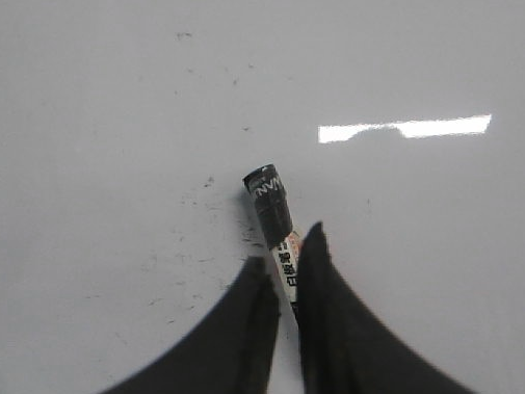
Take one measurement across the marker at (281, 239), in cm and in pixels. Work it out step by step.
True size ≈ 2.0 cm
Opposite edges: (267, 245), (298, 234)
Size in pixels = √((298 - 267)² + (245 - 234)²) = 33 px
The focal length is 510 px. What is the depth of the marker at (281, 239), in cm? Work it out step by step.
Distance = focal length · true size / size in pixels = 510 · 2.0 / 33 = 30.9 cm
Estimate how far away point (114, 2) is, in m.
0.326
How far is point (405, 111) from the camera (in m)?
0.327
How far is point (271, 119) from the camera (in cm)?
32.6
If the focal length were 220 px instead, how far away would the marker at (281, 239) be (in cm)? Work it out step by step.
Distance = focal length · true size / size in pixels = 220 · 2.0 / 33 = 13.3 cm
